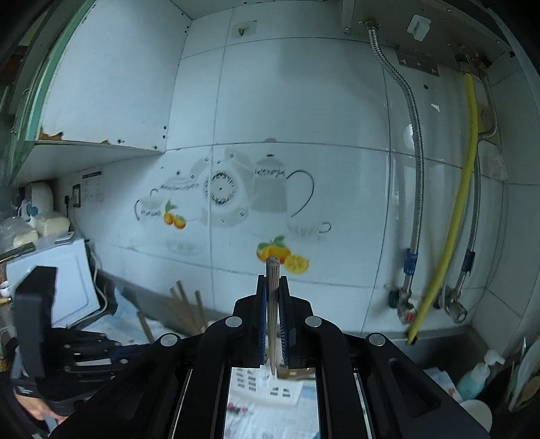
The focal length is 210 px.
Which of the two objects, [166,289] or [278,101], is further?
[166,289]

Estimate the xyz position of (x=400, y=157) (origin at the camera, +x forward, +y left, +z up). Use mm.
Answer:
(298, -232, 128)

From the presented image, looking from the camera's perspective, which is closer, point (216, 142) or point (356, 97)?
point (356, 97)

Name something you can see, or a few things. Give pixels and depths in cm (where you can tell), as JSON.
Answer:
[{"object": "holder", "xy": [270, 388], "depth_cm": 28.1}, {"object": "white appliance", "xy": [61, 273]}, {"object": "yellow hose", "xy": [455, 209]}]

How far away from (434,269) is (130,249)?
735 millimetres

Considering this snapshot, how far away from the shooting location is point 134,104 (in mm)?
281

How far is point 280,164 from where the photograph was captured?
0.353m

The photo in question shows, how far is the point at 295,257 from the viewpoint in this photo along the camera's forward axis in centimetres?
37.8

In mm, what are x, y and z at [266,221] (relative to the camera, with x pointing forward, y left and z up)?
(378, 5, 15)

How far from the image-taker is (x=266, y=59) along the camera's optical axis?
31.5cm

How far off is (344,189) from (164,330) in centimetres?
52.8

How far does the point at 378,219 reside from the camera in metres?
0.329

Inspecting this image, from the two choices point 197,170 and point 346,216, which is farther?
point 197,170

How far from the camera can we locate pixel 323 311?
38.5 cm

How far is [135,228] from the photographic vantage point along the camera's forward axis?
46.5 cm

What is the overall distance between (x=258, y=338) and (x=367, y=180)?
0.327 meters

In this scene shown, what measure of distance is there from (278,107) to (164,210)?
12.85 inches

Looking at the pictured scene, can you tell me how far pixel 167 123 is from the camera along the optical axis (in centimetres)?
38.6
